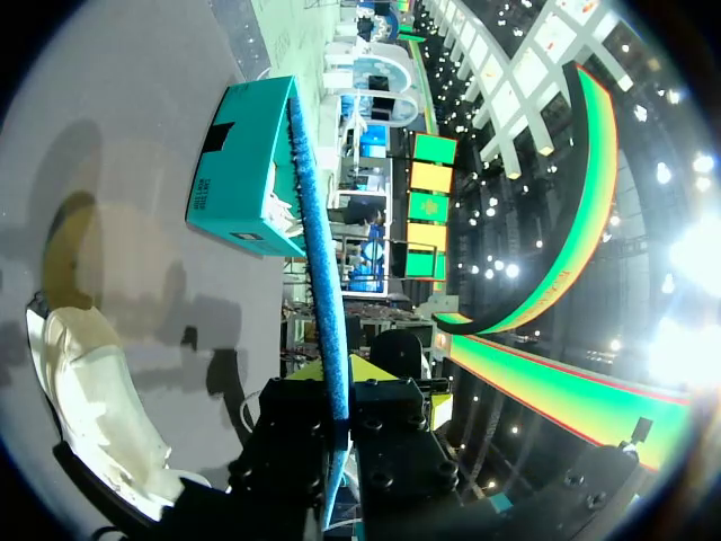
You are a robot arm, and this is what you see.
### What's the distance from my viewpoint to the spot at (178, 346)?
288 mm

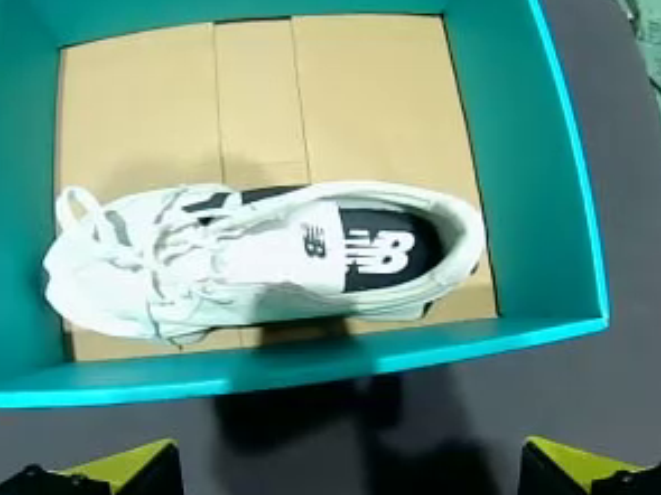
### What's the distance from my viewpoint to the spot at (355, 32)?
393 mm

